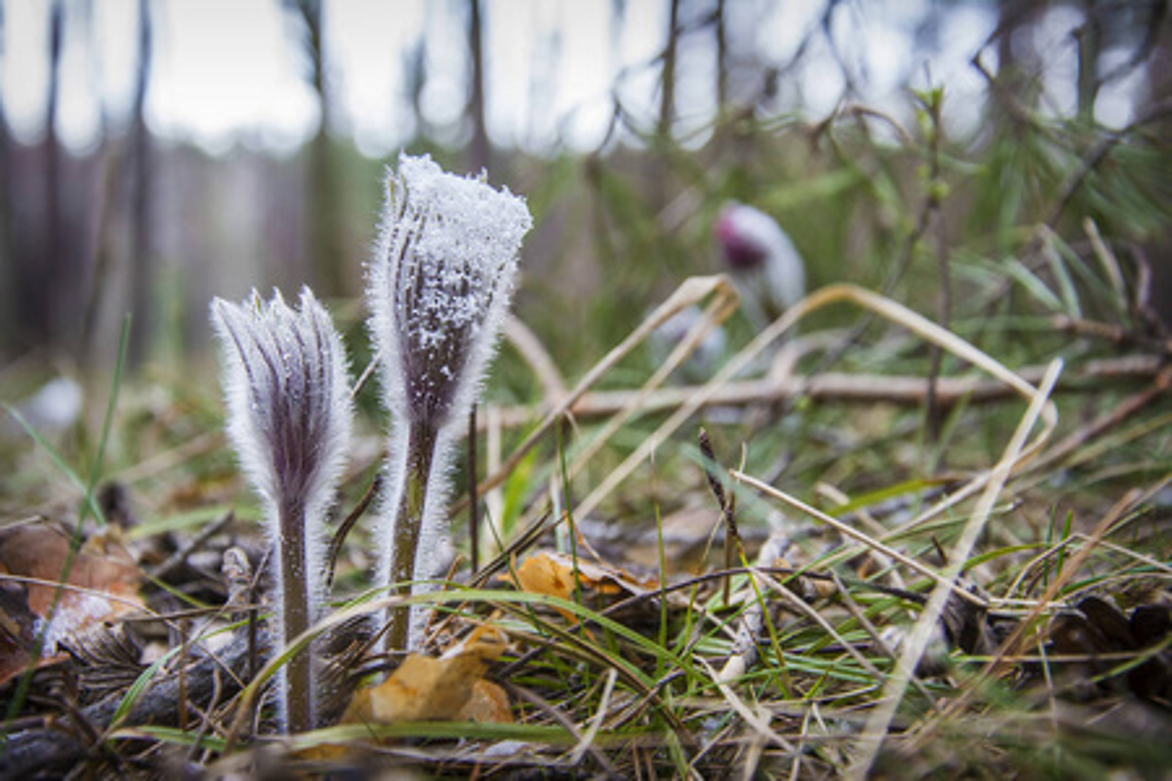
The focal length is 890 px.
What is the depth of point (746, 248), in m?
0.420
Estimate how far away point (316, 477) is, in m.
0.148
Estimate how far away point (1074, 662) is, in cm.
15.6
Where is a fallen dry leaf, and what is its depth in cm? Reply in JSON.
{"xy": [589, 581], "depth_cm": 18.1}
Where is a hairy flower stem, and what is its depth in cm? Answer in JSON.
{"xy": [295, 618], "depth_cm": 14.8}
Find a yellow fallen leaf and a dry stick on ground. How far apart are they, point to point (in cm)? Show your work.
Yellow fallen leaf: at (438, 688), depth ≈ 14.2 cm
Dry stick on ground: at (855, 391), depth ≈ 34.2 cm
Difference in the image plane ≈ 13.5 cm
Depth difference = 34.2 − 14.2 = 20.0 cm
Distance = √(difference in the image plane² + depth difference²) = √(13.5² + 20.0²) = 24.1 cm
